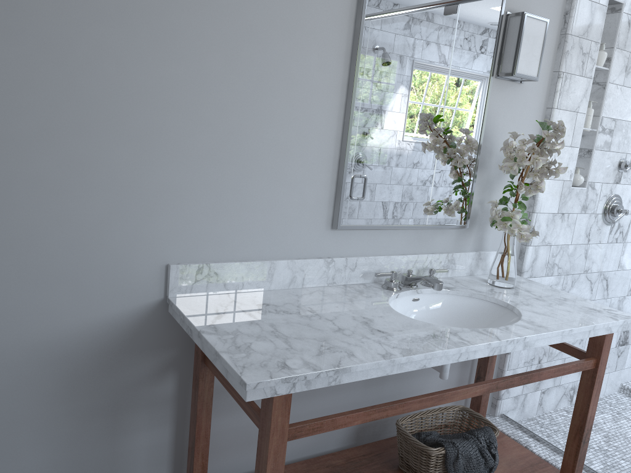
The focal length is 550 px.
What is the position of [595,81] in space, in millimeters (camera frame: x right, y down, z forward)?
(2838, -1571, 5538)

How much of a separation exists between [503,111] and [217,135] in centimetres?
132

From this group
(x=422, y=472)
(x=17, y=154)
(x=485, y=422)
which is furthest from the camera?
(x=485, y=422)

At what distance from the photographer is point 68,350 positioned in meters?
1.66

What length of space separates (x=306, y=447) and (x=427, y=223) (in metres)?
1.05

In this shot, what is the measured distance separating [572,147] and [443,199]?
12.0ft

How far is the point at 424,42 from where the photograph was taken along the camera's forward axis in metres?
2.05

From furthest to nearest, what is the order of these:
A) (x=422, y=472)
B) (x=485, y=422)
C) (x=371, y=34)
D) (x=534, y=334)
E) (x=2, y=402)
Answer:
(x=485, y=422)
(x=422, y=472)
(x=371, y=34)
(x=534, y=334)
(x=2, y=402)

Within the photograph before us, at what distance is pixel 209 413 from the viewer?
1.84 m

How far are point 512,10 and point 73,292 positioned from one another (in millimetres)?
2008

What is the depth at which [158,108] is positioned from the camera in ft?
5.36

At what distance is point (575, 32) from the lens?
571cm

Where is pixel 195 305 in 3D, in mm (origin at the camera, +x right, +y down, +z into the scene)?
(-379, 216, 1721)

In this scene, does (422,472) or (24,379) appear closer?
(24,379)

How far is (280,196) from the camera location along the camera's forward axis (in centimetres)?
191

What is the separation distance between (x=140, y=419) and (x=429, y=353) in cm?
99

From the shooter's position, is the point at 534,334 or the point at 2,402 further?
the point at 534,334

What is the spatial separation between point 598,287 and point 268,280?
3.95 metres

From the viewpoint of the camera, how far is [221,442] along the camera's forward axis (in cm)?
202

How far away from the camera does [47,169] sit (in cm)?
152

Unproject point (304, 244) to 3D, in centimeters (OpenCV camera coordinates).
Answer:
(-4, 3, 201)

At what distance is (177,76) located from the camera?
1.64 m

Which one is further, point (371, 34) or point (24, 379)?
point (371, 34)
